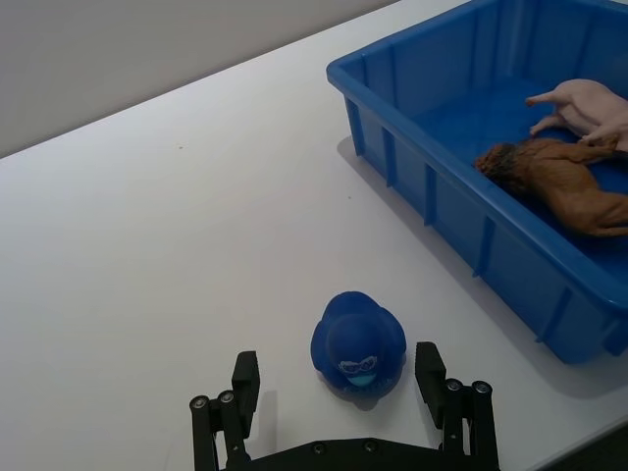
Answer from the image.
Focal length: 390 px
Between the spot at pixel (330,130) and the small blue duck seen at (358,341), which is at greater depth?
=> The spot at pixel (330,130) is further.
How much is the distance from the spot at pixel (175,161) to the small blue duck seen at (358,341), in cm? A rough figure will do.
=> They're about 28 cm apart.
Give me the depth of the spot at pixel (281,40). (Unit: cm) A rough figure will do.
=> Somewhere near 50 cm.
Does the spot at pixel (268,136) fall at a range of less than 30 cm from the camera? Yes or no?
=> No
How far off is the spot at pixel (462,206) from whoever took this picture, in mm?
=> 200 mm.
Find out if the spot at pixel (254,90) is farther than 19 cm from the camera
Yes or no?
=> Yes
